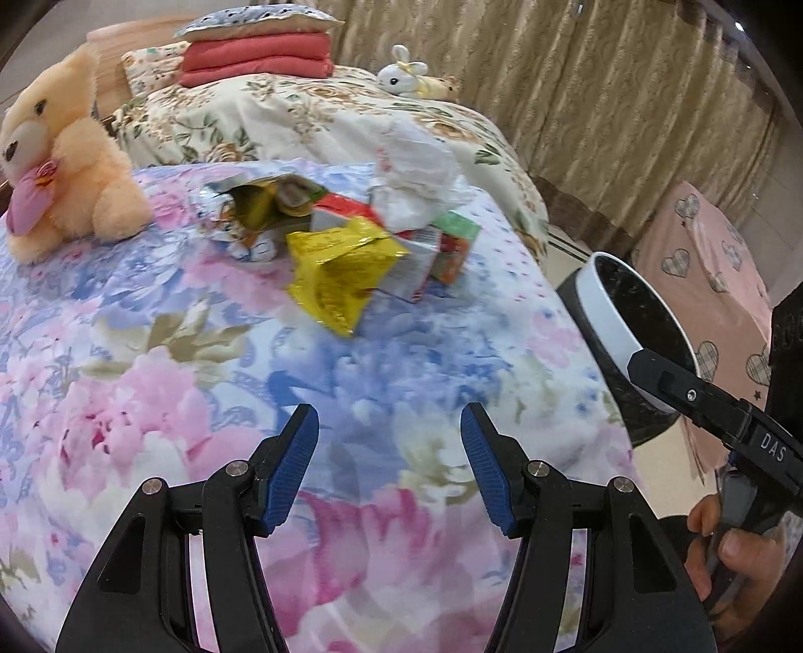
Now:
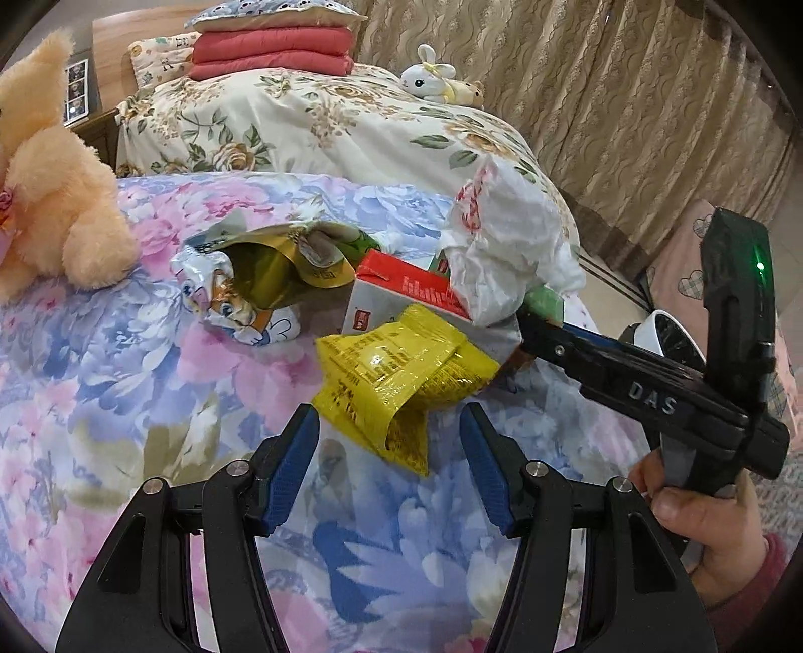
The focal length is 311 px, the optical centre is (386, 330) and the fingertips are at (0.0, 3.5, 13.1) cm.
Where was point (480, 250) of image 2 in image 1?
[391, 182]
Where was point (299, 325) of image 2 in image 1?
[275, 250]
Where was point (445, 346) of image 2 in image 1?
[366, 238]
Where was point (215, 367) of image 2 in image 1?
[209, 278]
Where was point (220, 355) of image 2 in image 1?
[214, 270]
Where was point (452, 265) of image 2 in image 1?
[376, 197]
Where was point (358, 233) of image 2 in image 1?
[320, 187]
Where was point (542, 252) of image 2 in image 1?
[439, 180]
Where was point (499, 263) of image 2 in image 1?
[409, 192]
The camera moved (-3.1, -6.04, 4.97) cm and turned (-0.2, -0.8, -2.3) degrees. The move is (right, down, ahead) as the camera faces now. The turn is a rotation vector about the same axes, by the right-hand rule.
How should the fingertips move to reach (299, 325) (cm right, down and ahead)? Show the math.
Same point in image 1: (275, 250)
Lens distortion: too large to triangulate
Depth by eye ≈ 16.0 cm
Right of the camera = (x - centre x) · depth / focal length = (299 - 386) · 16.0 / 311 = -4.5 cm
Down from the camera = (y - centre y) · depth / focal length = (325 - 330) · 16.0 / 311 = -0.3 cm
Offset = (right, down, depth) - fingertips = (-4.5, -0.3, 16.0) - (0.0, 3.5, 13.1) = (-4.5, -3.8, 2.9) cm
If I closed now, would that point be between the fingertips? no
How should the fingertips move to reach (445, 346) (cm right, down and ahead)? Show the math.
Same point in image 1: (366, 238)
Lens distortion: small
Corrected for the turn = (366, 238) rotated by (0.2, 0.8, 2.3) degrees = (374, 236)
Parallax in y = 236 - 346 = -110 px
Pixels from centre = 236 - 330 = -94 px
Depth = (focal length · move down - pixels from centre · move ahead) / parallax = (311 · (-6.04) - (-94) · 4.97) / (-110) = (-1878.44 - (-467.18)) / (-110) = -1411.26 / (-110) = 12.8 cm
Right of the camera = (x - centre x) · depth / focal length = (445 - 386) · 12.8 / 311 = 2.4 cm
Down from the camera = (y - centre y) · depth / focal length = (346 - 330) · 12.8 / 311 = 0.7 cm
Offset = (right, down, depth) - fingertips = (2.4, 0.7, 12.8) - (0.0, 3.5, 13.1) = (2.4, -2.8, -0.3) cm
If I closed now, would that point be between the fingertips? no
